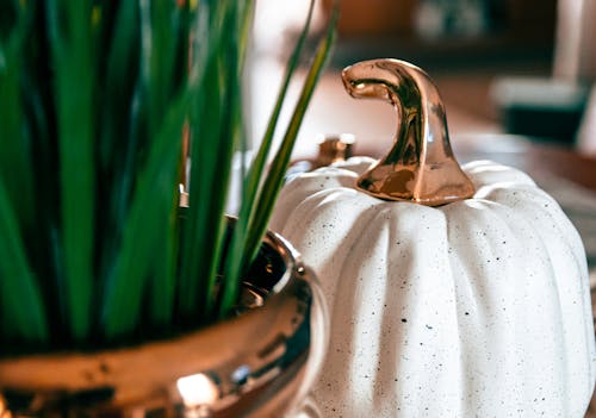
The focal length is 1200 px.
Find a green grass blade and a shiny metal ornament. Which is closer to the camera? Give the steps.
Green grass blade: pixel (286, 148), depth ≈ 38.4 cm
Shiny metal ornament: pixel (414, 136), depth ≈ 50.5 cm
Depths: 38.4 < 50.5
Closer: green grass blade
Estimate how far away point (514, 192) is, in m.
0.52
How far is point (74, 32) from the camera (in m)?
0.32
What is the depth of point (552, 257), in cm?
49.6
